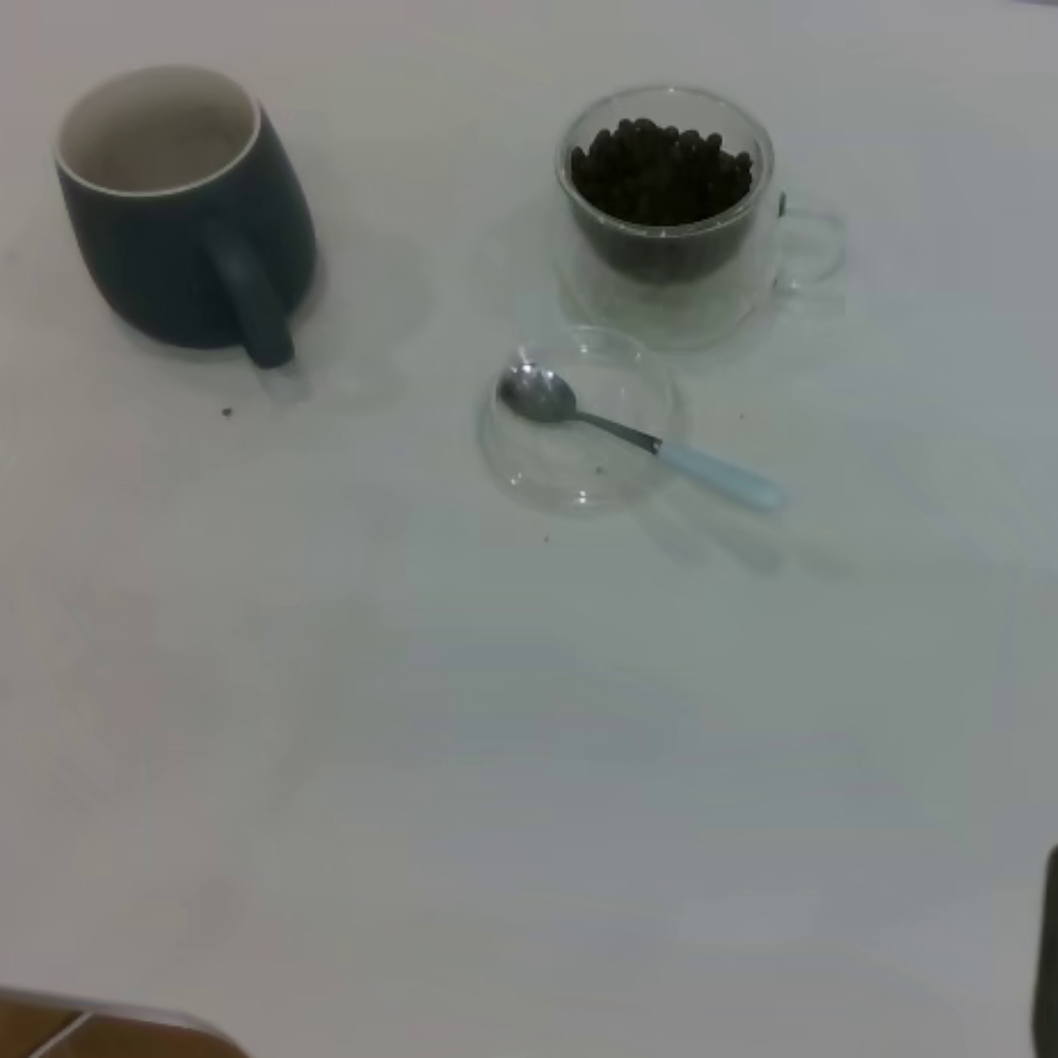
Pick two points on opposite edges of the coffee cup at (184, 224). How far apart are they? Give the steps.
True size: about 8.8 cm
Edge pixels: (85, 258), (298, 187)
Size in pixels = sqrt((298 - 85)^2 + (258 - 187)^2) = 225 px
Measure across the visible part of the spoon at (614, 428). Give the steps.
True size: about 12.9 cm
Edge pixels: (501, 378), (781, 502)
Size in pixels = sqrt((781 - 501)^2 + (502 - 378)^2) = 306 px
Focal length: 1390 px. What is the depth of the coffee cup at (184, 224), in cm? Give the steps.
Distance from the camera = focal length * true size / size in pixels = 1390 * 8.8 / 225 = 54.4 cm
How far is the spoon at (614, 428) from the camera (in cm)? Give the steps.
Distance from the camera = focal length * true size / size in pixels = 1390 * 12.9 / 306 = 58.6 cm
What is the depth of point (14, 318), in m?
0.599
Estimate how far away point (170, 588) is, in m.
0.532
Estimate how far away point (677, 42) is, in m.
0.702
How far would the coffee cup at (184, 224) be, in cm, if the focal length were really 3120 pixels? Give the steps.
Distance from the camera = focal length * true size / size in pixels = 3120 * 8.8 / 225 = 122.0 cm
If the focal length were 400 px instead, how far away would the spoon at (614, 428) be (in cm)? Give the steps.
Distance from the camera = focal length * true size / size in pixels = 400 * 12.9 / 306 = 16.9 cm
